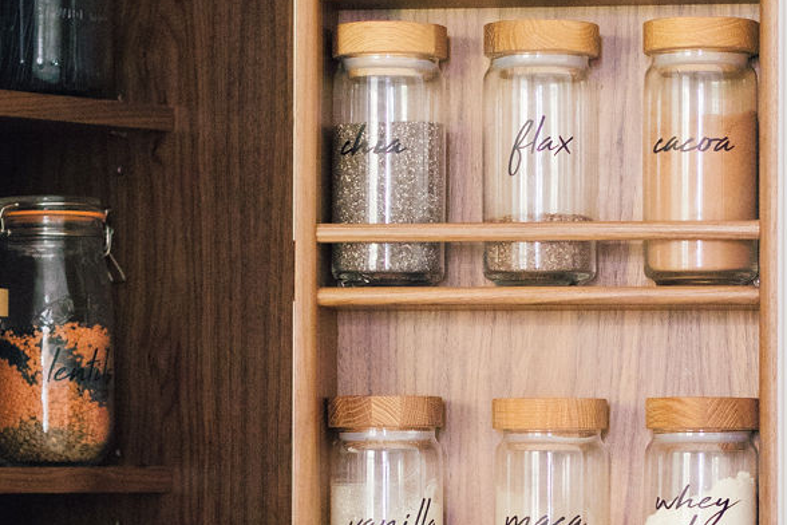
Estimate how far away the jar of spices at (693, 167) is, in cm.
182.8
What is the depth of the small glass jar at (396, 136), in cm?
185.3
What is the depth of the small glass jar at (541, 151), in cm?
184.8
